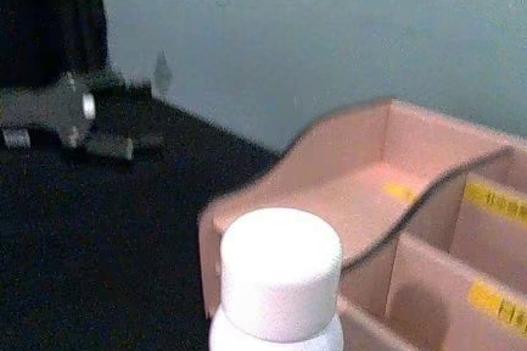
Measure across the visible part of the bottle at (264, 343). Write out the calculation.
True size ≈ 3.8 cm
Opposite edges: (209, 344), (342, 342)
Size in the image = sqrt((342 - 209)^2 + (344 - 342)^2) = 133 px
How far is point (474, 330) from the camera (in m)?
0.250
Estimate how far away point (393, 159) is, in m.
0.405
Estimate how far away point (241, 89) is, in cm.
68.1
